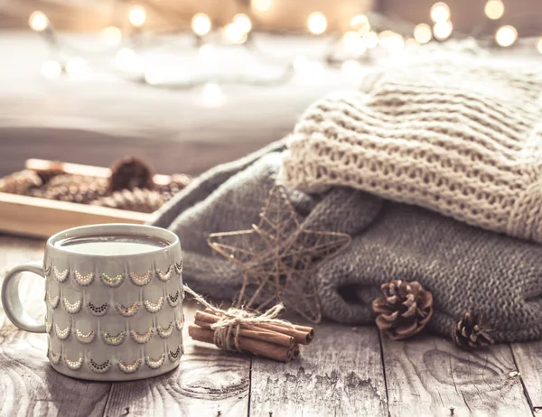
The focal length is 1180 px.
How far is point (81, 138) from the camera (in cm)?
125.7
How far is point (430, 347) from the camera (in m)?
0.821
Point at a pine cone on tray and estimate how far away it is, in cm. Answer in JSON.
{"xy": [73, 189], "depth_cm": 113.5}
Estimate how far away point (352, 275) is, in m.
0.857
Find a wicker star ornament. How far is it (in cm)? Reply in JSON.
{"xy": [280, 256], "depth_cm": 87.6}
